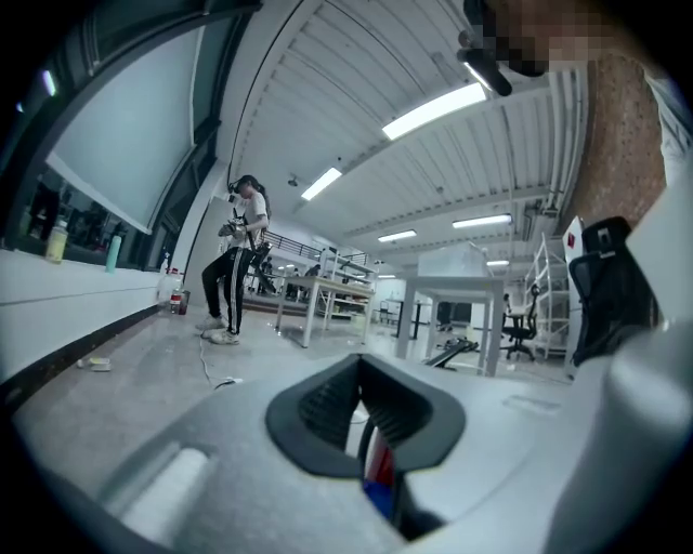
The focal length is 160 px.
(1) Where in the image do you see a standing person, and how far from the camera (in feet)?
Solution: (x=240, y=260), 4.0 ft
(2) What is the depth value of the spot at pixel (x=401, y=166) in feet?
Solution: 7.6 ft from the camera.
